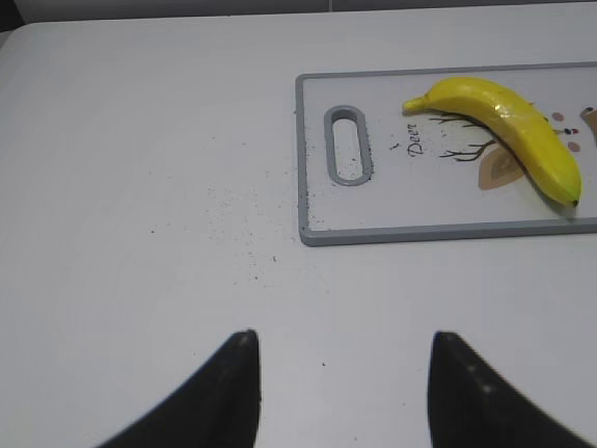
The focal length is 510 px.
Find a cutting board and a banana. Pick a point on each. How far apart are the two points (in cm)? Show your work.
Cutting board: at (423, 177), depth ≈ 45.1 cm
Banana: at (496, 106), depth ≈ 45.9 cm
Offset across the image ≈ 9.3 cm
Depth offset = 45.9 - 45.1 = 0.8 cm
Total distance = √(offset across the image² + depth offset²) = √(9.3² + 0.8²) = 9.3 cm
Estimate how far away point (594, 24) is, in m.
0.597
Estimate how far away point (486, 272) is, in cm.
39.1
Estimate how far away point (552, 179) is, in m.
0.408
